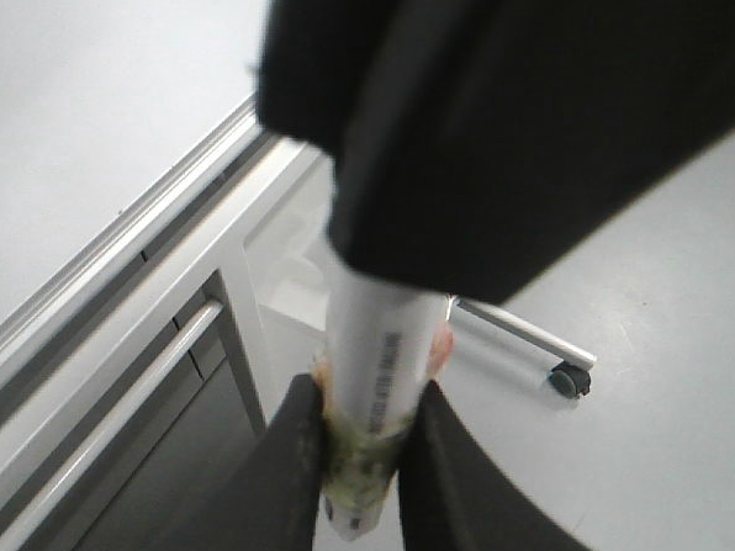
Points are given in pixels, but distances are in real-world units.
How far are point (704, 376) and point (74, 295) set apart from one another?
1.23m

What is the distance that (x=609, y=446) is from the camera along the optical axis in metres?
1.10

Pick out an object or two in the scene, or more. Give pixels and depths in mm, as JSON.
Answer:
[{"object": "white barrel", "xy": [379, 386], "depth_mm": 86}]

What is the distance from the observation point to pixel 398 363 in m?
0.08

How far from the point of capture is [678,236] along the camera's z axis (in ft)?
4.46

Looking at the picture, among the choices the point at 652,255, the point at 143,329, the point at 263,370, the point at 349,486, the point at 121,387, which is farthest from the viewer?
the point at 652,255

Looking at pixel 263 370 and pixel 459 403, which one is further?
pixel 459 403

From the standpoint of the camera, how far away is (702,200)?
55.82 inches

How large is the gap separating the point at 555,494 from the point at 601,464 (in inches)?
4.13

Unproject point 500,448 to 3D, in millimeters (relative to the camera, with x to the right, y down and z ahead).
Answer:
(232, 301, 1083)

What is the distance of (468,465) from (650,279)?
1347 mm

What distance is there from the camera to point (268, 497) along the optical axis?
0.246 ft

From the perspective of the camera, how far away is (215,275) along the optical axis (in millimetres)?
313

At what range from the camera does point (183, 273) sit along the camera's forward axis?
27.9 centimetres

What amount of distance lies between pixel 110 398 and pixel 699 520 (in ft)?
3.44

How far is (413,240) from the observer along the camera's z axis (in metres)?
0.05

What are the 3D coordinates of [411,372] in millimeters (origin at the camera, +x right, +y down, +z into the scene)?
(6, 14, 85)

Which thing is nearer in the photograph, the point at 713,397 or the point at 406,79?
the point at 406,79
